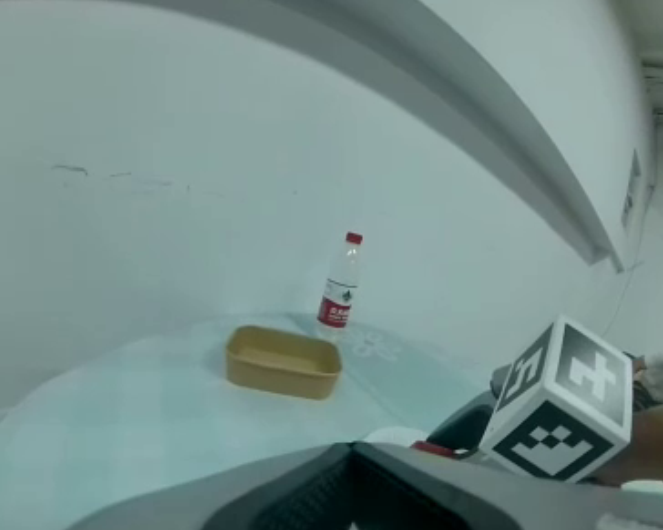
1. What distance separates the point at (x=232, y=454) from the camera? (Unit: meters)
0.22
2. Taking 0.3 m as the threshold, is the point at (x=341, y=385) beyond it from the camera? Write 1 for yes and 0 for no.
1
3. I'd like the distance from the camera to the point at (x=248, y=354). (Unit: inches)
16
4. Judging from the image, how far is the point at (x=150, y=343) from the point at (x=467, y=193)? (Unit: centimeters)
94
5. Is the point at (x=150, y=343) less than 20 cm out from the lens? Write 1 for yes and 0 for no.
0
